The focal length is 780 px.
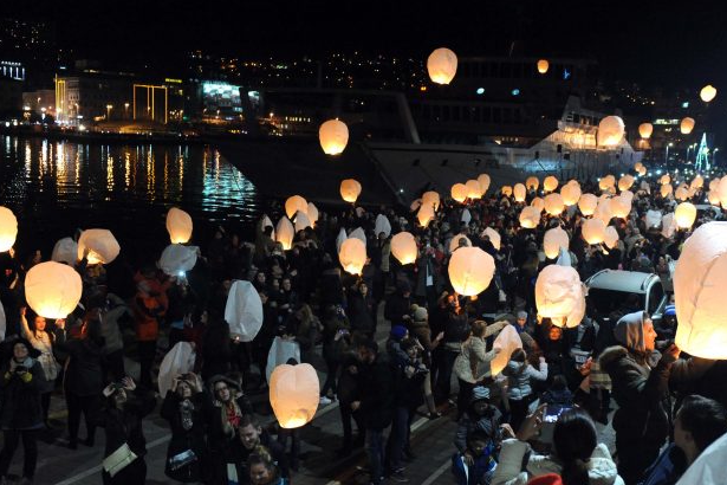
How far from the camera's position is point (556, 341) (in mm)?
8997

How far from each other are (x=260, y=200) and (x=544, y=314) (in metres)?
44.8

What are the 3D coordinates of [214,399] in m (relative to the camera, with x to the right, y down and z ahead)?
(-1.20, 1.26, 6.26)

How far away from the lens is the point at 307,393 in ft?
22.1

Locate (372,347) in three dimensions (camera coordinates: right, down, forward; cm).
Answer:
(9, 101, 750)

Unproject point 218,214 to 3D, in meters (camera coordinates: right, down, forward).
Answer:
(-8.60, -1.64, 46.20)

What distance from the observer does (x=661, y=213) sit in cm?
2101

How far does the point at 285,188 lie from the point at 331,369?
105 feet

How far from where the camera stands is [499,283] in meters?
14.5

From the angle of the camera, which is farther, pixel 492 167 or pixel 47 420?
pixel 492 167

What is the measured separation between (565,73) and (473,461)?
4458 centimetres

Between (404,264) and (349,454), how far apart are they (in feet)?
21.1

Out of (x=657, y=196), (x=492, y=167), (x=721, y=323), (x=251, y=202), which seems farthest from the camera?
(x=251, y=202)

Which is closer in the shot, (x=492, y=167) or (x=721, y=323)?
(x=721, y=323)

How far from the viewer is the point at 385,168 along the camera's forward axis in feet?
120

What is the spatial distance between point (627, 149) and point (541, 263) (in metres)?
47.6

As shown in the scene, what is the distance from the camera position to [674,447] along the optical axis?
12.6 ft

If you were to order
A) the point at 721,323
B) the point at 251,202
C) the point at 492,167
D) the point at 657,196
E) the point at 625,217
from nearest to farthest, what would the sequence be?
the point at 721,323, the point at 625,217, the point at 657,196, the point at 492,167, the point at 251,202

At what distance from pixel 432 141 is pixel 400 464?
120ft

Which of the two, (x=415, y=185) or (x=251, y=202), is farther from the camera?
(x=251, y=202)

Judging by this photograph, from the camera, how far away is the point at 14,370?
697 cm

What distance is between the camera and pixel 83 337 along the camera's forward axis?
8.10 meters

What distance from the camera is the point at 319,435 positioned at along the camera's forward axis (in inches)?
347
